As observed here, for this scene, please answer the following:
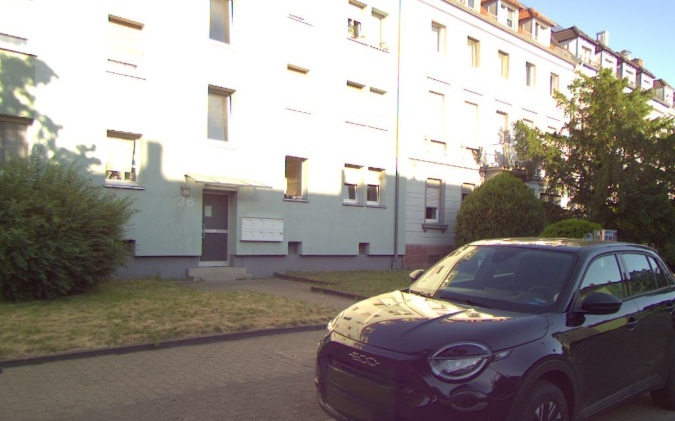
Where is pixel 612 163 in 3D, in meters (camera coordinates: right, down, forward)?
(9.33, -1.51, 18.66)

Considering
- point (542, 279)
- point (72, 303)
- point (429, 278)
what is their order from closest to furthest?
point (429, 278), point (542, 279), point (72, 303)

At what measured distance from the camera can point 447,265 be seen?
505 centimetres

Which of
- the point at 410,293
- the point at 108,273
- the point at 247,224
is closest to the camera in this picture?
the point at 410,293

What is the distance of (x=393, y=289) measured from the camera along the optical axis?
464 cm

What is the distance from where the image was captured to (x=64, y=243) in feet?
31.4

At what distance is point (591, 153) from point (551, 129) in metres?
1.91

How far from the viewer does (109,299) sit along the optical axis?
941 cm

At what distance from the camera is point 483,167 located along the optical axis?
24.0m

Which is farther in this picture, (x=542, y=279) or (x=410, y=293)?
(x=542, y=279)

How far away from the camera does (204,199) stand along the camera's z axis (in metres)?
15.5

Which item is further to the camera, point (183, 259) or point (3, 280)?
point (183, 259)

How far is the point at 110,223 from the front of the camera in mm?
10825

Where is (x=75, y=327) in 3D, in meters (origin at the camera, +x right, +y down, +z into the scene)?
(-3.45, 1.49, 6.95)

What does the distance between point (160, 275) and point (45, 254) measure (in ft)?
16.9

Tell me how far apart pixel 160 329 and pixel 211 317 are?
1.08 m

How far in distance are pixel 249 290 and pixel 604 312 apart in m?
8.40

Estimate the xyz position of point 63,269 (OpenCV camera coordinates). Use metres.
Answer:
(-4.87, 1.02, 9.48)

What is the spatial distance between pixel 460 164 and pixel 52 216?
55.8 ft

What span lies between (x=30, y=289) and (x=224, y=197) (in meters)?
7.13

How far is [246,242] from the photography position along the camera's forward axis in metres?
15.9

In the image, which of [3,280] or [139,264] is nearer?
[3,280]

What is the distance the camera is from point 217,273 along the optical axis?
15002 mm
